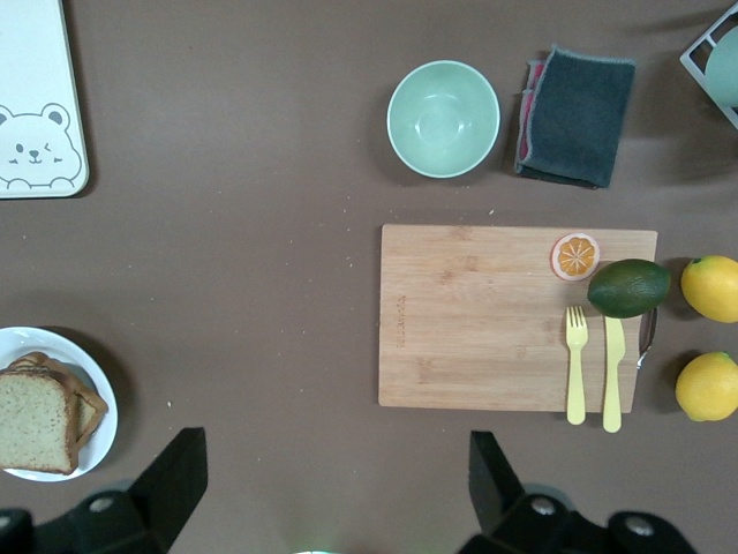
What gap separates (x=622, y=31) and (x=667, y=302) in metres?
0.326

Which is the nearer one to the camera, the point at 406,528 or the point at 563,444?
the point at 563,444

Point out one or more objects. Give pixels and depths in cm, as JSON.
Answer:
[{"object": "top slice", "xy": [34, 421], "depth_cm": 56.6}, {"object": "plate", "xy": [98, 372], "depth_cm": 58.0}]

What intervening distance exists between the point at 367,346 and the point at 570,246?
0.918 feet

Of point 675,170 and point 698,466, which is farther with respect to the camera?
point 698,466

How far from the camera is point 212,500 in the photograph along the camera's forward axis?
646 millimetres

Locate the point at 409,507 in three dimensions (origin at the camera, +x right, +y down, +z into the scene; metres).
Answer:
(0.054, 0.324, 0.630)

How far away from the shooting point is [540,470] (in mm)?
608

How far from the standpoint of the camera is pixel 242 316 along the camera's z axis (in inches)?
23.14

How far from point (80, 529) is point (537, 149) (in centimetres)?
50.8

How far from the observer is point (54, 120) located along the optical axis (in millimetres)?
545

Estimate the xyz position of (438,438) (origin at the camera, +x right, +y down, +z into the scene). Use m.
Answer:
(0.091, 0.217, 0.607)

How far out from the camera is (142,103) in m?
0.540

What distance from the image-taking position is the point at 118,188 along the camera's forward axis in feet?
1.846

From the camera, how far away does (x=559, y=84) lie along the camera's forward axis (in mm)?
493

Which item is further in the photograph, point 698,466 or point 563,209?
point 698,466

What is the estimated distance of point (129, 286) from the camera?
0.587 meters

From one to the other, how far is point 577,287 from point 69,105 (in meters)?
0.660
